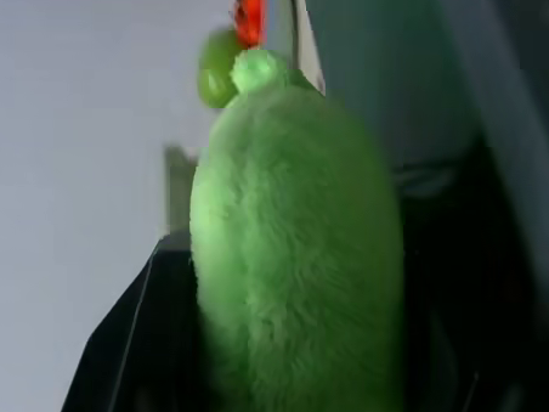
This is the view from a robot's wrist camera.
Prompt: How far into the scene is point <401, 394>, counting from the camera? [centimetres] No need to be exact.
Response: 7 cm.

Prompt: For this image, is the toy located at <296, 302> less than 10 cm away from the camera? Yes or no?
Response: Yes.

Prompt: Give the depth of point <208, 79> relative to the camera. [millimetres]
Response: 521 mm.

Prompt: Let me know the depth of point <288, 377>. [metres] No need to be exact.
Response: 0.06 m.

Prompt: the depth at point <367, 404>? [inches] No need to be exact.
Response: 3 in.

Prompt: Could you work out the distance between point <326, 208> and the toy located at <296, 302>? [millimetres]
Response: 13 mm.

